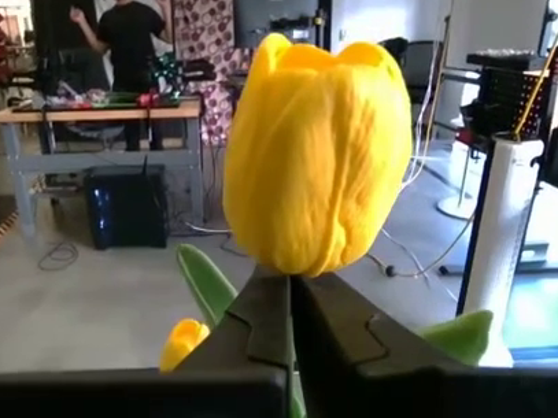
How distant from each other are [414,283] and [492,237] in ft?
2.652

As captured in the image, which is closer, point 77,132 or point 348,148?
point 348,148

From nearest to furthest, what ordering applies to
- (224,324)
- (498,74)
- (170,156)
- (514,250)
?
(224,324)
(514,250)
(498,74)
(170,156)

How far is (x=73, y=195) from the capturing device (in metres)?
2.879

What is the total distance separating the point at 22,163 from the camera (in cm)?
261.8

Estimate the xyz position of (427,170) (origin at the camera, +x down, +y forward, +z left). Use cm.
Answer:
(-34.4, 406.3, -129.9)

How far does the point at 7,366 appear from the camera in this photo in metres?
1.719

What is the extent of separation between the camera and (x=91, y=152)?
8.792 feet

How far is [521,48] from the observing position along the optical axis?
345.9 cm

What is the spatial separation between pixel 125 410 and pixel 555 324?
246.5 cm

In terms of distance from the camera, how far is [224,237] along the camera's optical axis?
286.1 centimetres

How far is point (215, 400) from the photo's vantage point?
3.3 cm

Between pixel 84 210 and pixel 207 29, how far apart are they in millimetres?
2357

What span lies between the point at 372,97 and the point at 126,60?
3.462m

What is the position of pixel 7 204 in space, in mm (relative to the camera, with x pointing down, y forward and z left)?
(-32, 3262, 2126)

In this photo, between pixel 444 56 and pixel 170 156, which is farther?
pixel 444 56

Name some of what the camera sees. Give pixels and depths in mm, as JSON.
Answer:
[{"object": "yellow tulip", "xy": [317, 151], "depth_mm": 86}]

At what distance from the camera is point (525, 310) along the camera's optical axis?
2197mm
